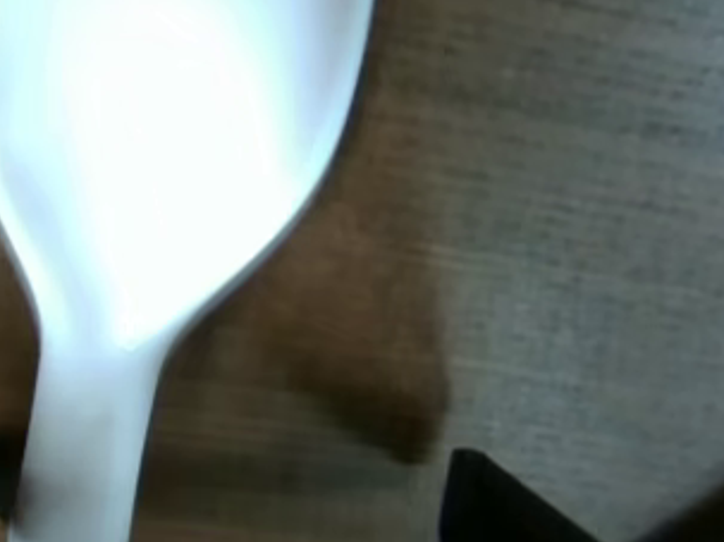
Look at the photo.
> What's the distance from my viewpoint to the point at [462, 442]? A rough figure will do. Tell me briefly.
Looks like 11 cm.
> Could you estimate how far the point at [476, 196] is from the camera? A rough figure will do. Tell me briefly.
I'd estimate 8 cm.
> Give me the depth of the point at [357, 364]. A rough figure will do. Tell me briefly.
Roughly 9 cm.
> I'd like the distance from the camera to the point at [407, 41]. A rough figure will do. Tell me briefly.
Roughly 7 cm.
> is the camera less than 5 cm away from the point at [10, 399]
No.
